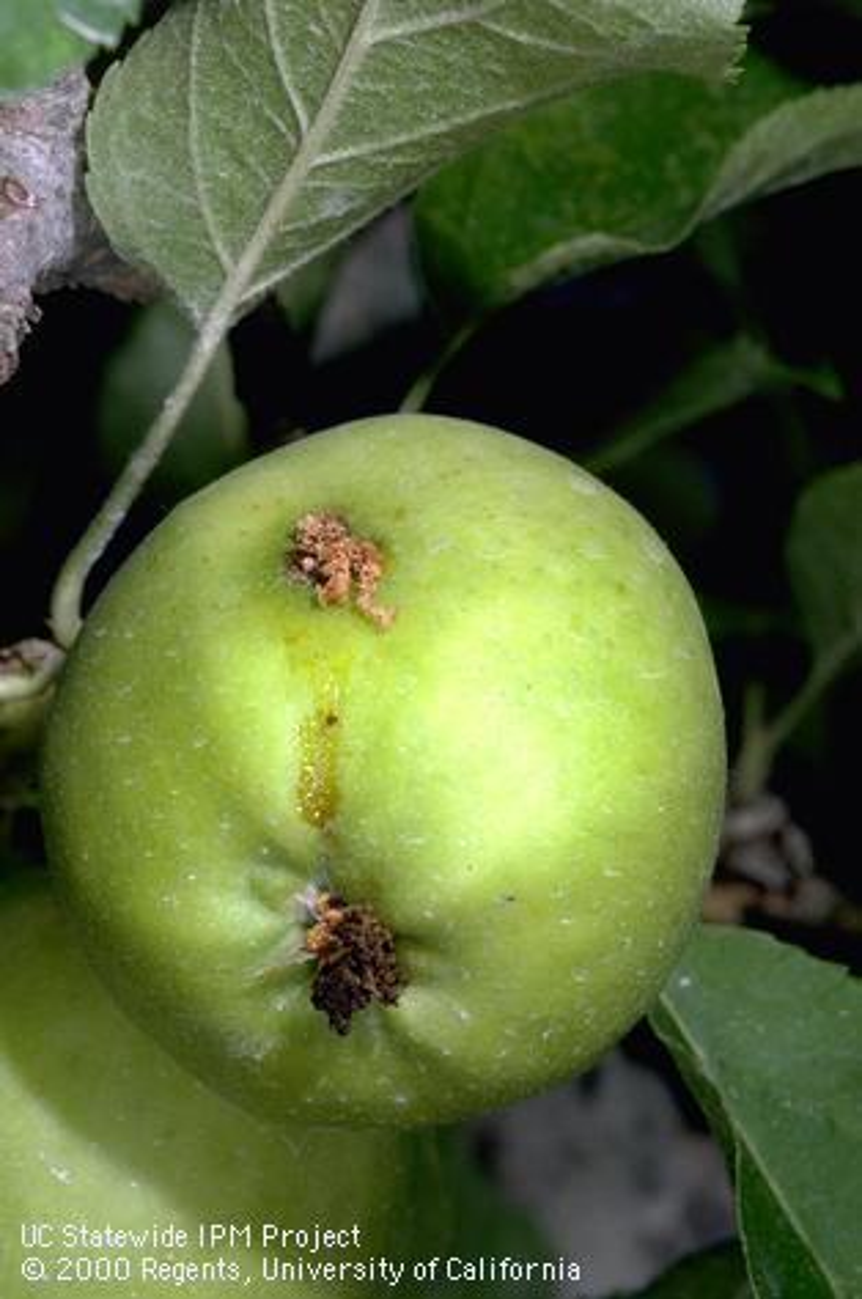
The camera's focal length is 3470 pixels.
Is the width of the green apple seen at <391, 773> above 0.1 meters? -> No.
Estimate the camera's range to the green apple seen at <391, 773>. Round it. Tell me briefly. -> It's 0.26 meters away.
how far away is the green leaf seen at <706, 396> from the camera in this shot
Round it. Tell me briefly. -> Approximately 0.40 meters.
